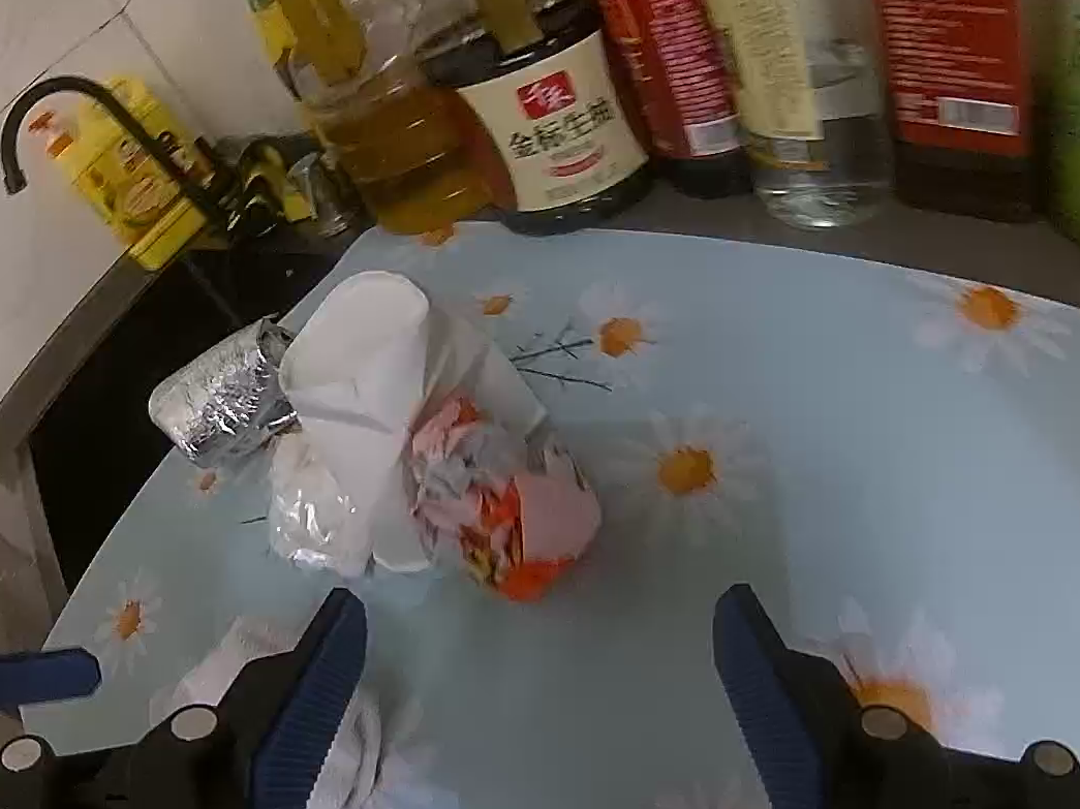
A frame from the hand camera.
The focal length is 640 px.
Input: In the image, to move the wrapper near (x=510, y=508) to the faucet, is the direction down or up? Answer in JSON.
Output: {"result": "up"}
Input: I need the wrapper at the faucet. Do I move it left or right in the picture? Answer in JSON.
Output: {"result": "left"}
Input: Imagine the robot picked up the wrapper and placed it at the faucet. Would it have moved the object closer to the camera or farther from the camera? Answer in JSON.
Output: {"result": "farther"}
